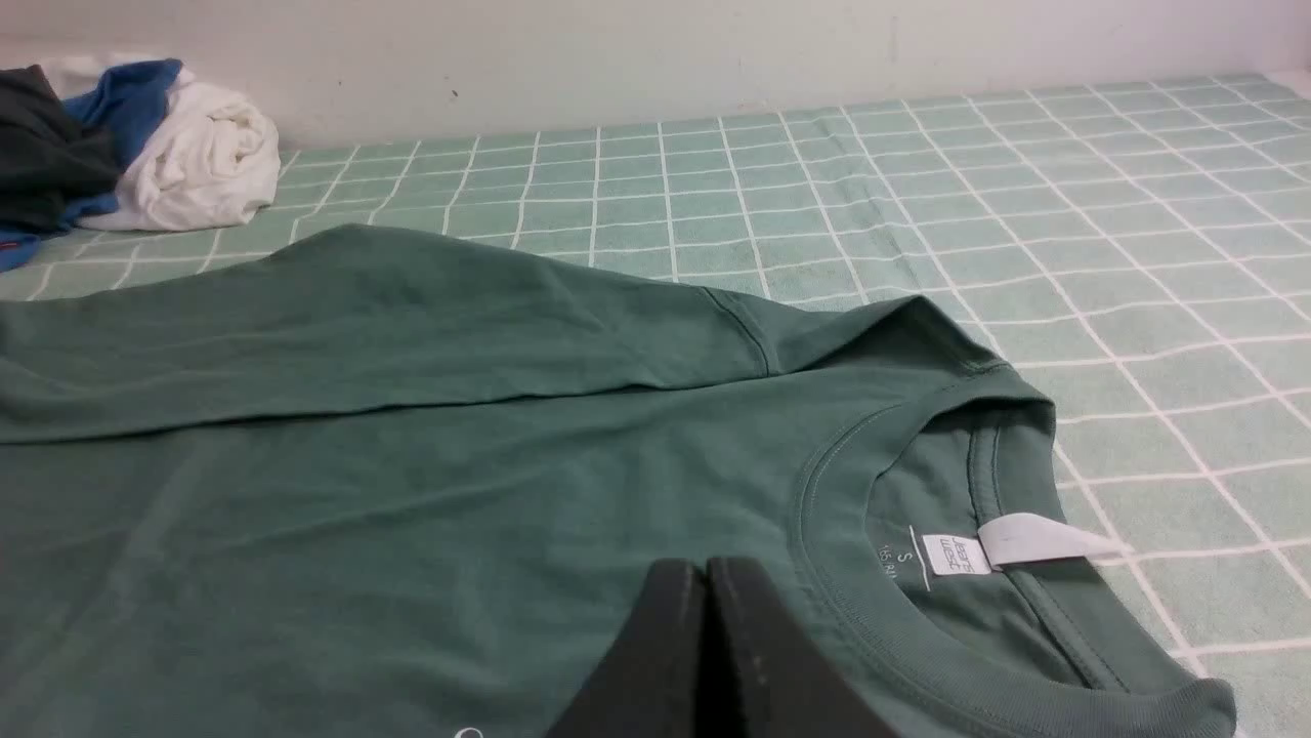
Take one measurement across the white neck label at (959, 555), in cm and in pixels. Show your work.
Real span ~ 1.9 cm
Edge pixels: (927, 555), (984, 555)
Span in the image = 984 - 927 = 57 px
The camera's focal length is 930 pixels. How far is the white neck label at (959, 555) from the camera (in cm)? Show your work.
Depth = focal length * real span / span in the image = 930 * 1.9 / 57 = 31.0 cm
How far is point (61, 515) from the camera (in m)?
0.375
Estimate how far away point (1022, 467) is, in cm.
35.4
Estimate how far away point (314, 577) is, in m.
0.336
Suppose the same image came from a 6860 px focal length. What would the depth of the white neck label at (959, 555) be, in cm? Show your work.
Depth = focal length * real span / span in the image = 6860 * 1.9 / 57 = 228.7 cm
